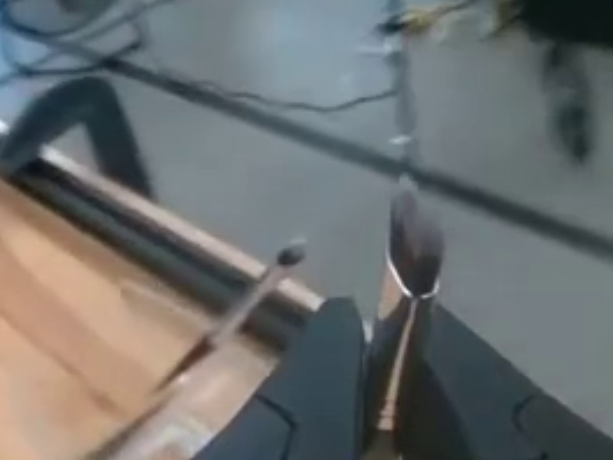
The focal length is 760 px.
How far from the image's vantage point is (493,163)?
1.785 meters

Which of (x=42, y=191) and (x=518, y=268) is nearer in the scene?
(x=42, y=191)

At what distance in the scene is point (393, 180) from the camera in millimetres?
1788

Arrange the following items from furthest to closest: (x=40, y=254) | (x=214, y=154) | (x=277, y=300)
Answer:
(x=214, y=154) → (x=40, y=254) → (x=277, y=300)

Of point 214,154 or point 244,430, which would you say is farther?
point 214,154

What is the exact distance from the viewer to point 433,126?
1940mm

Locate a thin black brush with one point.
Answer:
(409, 256)

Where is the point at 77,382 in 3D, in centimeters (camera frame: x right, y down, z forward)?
(-10.6, 7.1, 35.1)

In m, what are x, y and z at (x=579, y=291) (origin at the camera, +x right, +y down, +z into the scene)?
(0.519, 0.116, 1.436)

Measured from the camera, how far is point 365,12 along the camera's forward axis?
254.9 centimetres

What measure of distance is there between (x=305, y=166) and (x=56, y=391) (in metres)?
1.571

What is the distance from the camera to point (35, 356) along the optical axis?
366 mm

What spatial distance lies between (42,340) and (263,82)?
1.963 meters

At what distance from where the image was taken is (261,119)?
209.8cm

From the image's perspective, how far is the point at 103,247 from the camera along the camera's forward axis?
1.398 ft

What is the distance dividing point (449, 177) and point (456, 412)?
5.669 feet

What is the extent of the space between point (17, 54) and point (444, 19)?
1.516m

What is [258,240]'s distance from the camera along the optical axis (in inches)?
66.74
